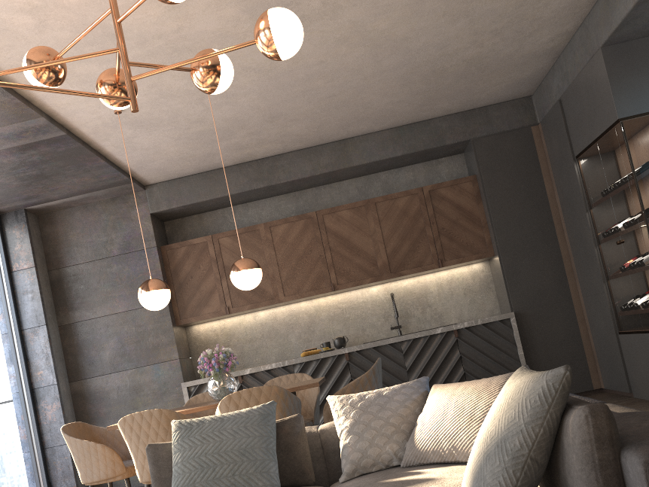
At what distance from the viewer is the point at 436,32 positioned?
505 centimetres

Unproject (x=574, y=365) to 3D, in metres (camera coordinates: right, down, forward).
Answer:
(2.46, 1.20, 6.50)

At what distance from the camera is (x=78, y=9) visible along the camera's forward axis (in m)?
3.75

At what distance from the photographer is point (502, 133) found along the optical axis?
6.89 meters

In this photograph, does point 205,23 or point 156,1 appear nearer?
point 156,1

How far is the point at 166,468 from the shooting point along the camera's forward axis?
3070mm

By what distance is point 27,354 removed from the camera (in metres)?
6.50

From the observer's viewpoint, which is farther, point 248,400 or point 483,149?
point 483,149

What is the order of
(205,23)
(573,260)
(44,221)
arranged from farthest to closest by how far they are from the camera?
(44,221) → (573,260) → (205,23)

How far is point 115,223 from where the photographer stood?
6998mm

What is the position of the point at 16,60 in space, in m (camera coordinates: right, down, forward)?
(-1.85, -1.10, 4.11)

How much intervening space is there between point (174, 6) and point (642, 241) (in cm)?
371

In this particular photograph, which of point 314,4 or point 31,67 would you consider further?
point 314,4

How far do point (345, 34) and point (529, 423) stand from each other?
11.8 feet

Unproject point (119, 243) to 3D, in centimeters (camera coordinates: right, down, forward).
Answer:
(-215, 0, 696)

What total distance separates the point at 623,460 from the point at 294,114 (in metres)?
4.85

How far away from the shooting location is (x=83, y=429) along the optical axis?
15.9 feet

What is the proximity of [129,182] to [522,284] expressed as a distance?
405cm

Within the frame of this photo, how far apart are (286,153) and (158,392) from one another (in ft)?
9.18

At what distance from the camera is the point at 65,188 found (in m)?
6.42

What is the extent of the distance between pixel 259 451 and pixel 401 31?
128 inches

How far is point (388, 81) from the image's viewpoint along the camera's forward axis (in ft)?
18.9

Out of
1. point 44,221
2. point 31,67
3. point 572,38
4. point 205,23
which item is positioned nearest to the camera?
point 31,67
